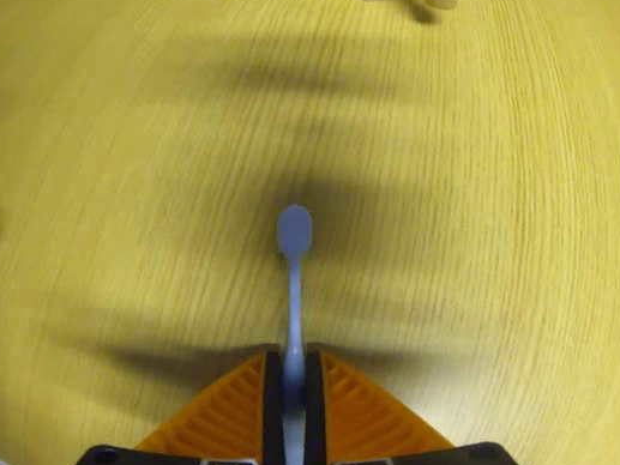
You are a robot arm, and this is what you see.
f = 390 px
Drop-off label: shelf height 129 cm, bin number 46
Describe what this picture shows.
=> A gripper with orange, black-edged fingers holds a slim greyish-blue utensil with a rounded end above a yellowish wood-grain surface.
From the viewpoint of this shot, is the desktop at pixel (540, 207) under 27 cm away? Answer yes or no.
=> yes
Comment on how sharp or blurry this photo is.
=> The photo is rather soft and blurry, with little fine detail.
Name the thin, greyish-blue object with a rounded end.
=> Possibly a spoon or spatula
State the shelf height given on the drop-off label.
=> 129 cm
